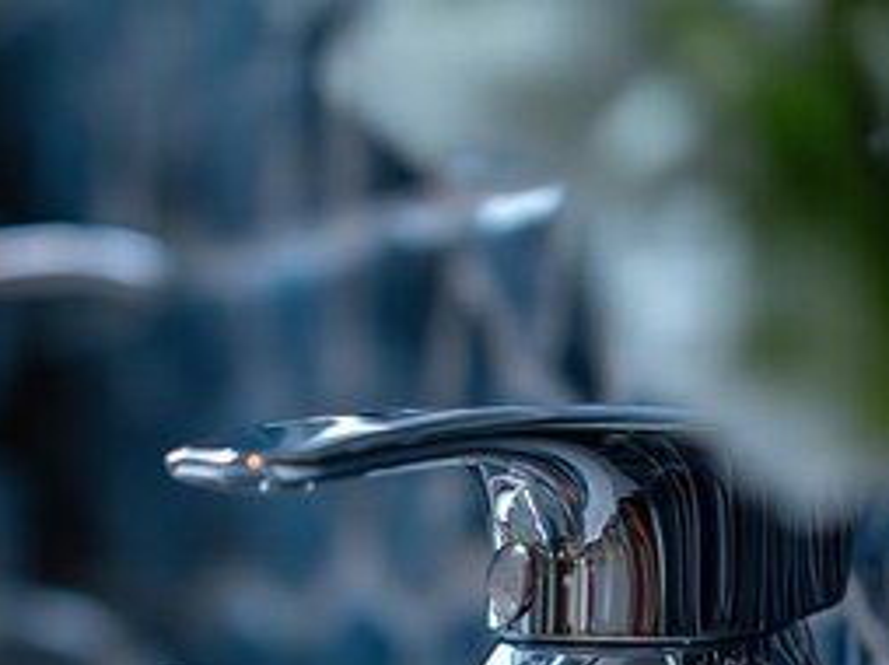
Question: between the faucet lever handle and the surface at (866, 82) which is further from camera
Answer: The faucet lever handle.

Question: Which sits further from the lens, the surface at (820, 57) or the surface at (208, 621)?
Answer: The surface at (208, 621).

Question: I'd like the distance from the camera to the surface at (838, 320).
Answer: 54.2 cm.

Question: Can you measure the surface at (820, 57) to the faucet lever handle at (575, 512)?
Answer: 16.5 cm.

